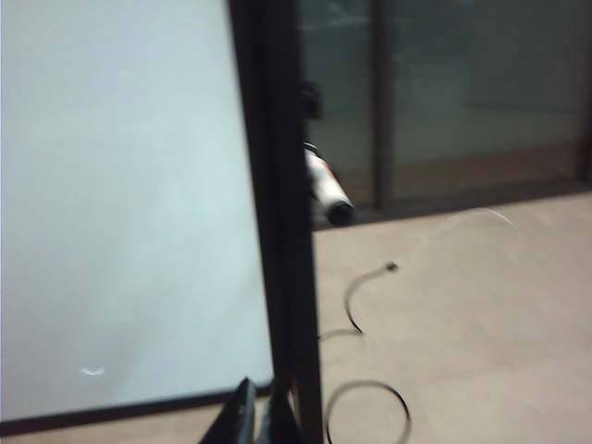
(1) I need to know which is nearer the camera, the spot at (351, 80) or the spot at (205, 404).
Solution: The spot at (205, 404).
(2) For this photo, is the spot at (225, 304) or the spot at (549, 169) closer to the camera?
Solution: The spot at (225, 304).
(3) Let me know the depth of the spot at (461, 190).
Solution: 2.00 m.
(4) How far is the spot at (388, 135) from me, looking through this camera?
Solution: 1.78 m.
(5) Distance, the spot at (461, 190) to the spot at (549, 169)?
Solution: 0.45 m.
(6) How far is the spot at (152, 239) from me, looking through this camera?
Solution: 0.27 m.
